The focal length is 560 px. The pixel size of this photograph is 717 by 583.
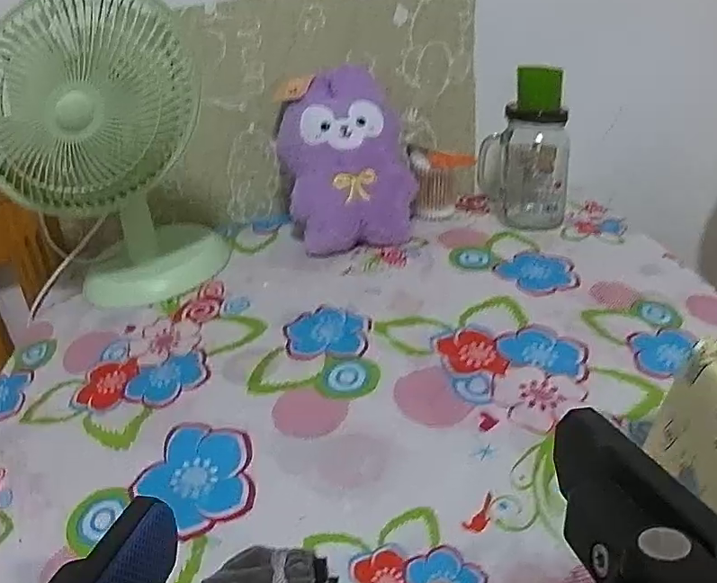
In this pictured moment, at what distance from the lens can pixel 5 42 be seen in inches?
14.14

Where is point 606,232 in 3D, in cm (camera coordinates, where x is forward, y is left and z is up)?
(60.4, -28.9, 7.4)

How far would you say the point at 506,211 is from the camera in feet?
2.029

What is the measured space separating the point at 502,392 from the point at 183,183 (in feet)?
1.598

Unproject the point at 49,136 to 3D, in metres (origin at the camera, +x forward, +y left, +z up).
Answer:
(0.397, 0.257, 0.133)

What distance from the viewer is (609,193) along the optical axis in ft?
2.532

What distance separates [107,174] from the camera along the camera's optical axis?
0.441m

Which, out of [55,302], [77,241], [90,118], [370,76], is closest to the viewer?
[90,118]

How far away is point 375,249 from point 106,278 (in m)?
0.293

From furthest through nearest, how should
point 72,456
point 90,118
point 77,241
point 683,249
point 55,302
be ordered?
point 683,249, point 77,241, point 55,302, point 90,118, point 72,456

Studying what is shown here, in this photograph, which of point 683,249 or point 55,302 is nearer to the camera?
point 55,302

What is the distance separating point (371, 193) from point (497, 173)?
15.2 centimetres

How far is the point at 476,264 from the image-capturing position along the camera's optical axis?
1.814ft

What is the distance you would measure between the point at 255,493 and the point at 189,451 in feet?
0.209

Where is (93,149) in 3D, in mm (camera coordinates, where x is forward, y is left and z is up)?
(419, 223, 122)

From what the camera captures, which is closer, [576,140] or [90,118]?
[90,118]

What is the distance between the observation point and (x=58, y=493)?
1.038ft

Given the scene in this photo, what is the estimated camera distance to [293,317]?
48.8cm

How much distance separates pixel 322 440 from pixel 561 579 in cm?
17.4

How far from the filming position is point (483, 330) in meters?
0.446

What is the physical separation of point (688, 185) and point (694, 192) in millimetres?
21

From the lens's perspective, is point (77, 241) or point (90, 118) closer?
point (90, 118)

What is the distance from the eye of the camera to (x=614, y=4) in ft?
2.085
